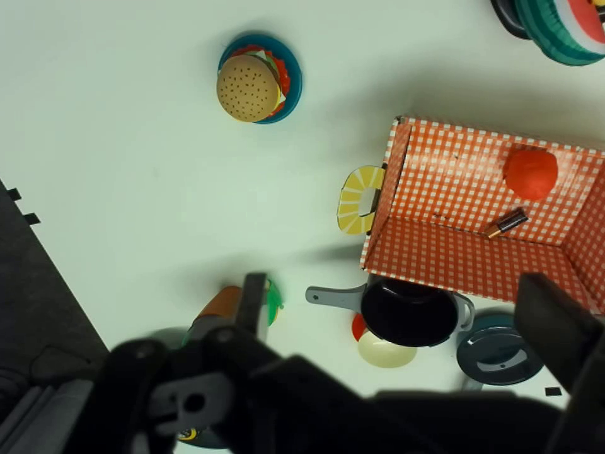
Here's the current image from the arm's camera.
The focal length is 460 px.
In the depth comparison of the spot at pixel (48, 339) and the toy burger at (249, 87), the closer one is the toy burger at (249, 87).
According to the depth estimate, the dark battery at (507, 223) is 54.9 cm from the camera.
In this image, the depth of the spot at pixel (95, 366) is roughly 230.8 cm.
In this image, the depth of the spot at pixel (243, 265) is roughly 68.2 cm.
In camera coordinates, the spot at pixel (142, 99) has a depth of 57.4 cm.
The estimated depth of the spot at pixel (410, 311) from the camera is 59.9 cm.
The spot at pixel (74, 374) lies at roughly 237.0 cm from the camera.
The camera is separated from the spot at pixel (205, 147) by 59.4 cm.
